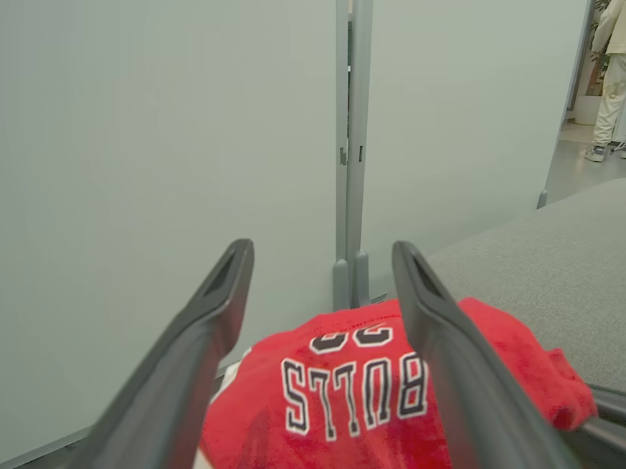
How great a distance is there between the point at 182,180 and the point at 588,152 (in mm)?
3699

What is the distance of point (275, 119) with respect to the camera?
61.9cm

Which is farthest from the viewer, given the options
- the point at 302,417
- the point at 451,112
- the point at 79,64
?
the point at 451,112

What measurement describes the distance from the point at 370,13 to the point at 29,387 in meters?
0.871

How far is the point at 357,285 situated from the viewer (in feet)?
2.893

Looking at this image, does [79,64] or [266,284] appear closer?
[79,64]

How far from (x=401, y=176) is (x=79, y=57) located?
675mm

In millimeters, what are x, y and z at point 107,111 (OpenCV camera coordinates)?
(-278, -168, 465)

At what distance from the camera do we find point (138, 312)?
23.21 inches

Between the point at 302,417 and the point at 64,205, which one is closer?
the point at 302,417

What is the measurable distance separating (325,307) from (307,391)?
73.8 cm

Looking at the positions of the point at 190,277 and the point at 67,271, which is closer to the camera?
the point at 67,271

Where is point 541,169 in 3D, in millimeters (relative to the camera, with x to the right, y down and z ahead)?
(849, -243, 1279)

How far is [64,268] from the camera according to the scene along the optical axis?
0.501 metres

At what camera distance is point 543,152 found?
4.069ft

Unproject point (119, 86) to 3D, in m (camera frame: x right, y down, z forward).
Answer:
(-0.262, -0.201, 0.463)

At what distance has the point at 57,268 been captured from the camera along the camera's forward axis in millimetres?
496

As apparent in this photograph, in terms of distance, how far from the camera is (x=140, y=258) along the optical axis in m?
0.561

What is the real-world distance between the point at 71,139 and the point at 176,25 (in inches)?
8.34

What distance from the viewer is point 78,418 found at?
586 millimetres

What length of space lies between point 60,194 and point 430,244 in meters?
0.891

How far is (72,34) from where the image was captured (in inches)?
16.25

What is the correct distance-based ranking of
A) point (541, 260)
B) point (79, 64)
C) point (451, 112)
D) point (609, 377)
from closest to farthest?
point (609, 377)
point (79, 64)
point (541, 260)
point (451, 112)
